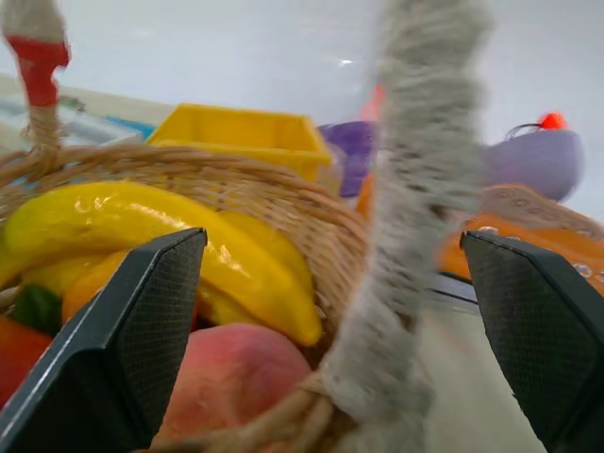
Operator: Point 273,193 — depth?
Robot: 23.5 centimeters
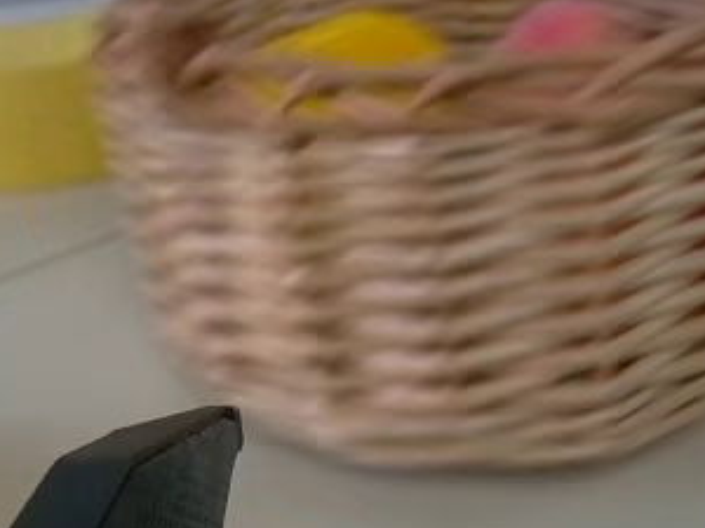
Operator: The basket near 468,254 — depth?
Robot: 19.7 centimeters
